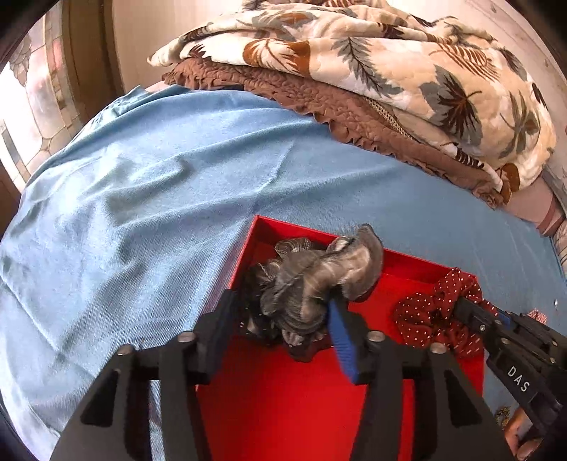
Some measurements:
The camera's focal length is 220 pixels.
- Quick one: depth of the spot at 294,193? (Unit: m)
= 0.228
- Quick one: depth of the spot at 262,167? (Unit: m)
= 0.253
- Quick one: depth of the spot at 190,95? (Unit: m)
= 0.290
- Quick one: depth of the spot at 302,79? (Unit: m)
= 0.291
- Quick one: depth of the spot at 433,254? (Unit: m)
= 0.212
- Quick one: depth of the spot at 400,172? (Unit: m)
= 0.294
